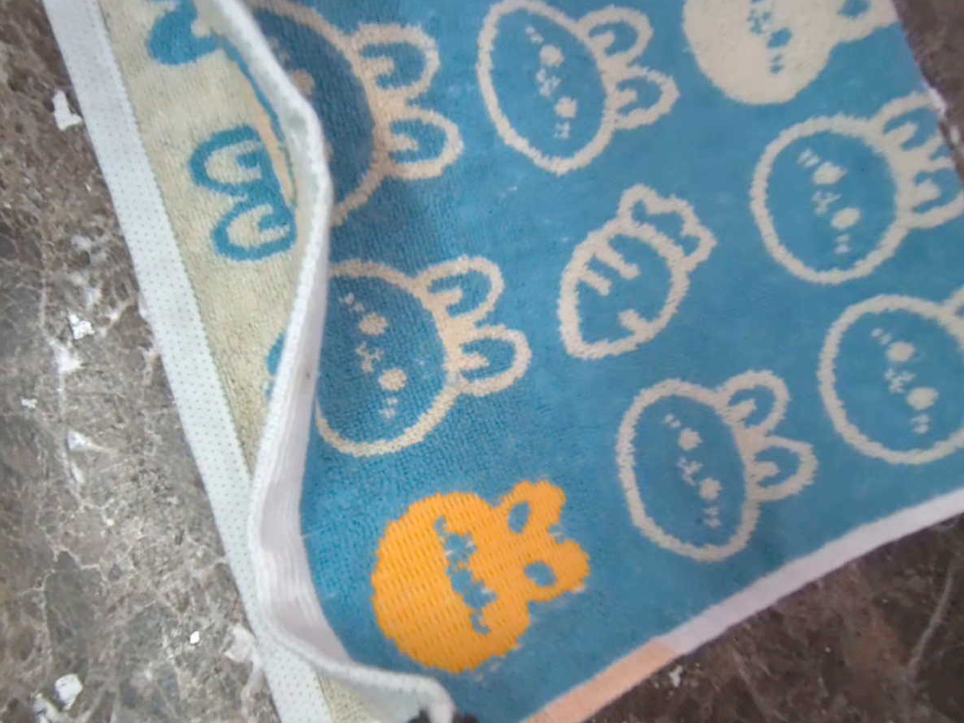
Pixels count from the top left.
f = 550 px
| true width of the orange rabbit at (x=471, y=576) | 5.8 cm |
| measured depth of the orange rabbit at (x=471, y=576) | 15.6 cm |
